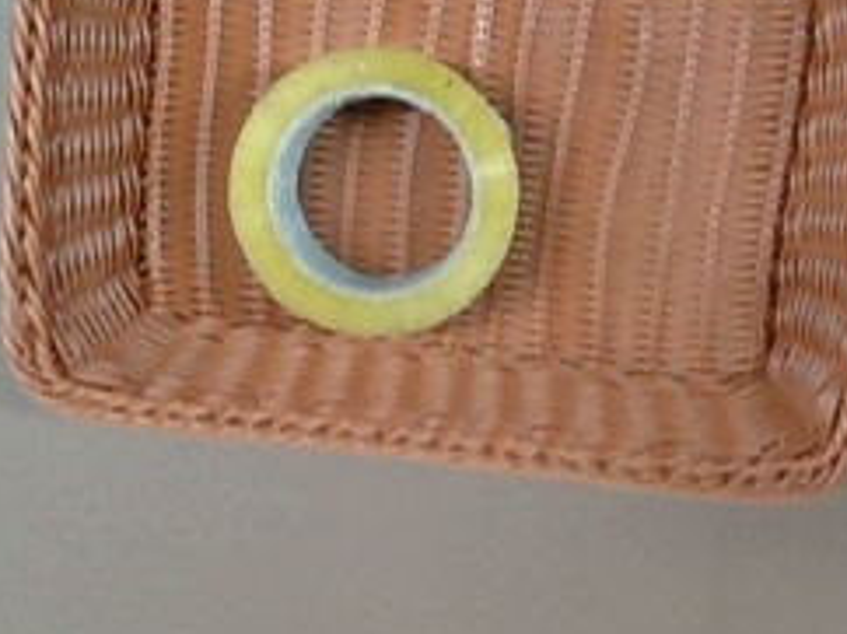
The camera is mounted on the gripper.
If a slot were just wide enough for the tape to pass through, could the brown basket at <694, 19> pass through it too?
No.
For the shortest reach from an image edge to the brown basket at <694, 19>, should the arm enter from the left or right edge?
Right.
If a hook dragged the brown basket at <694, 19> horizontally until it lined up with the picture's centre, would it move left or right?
Left.
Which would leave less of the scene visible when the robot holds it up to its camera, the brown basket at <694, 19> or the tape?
The brown basket.
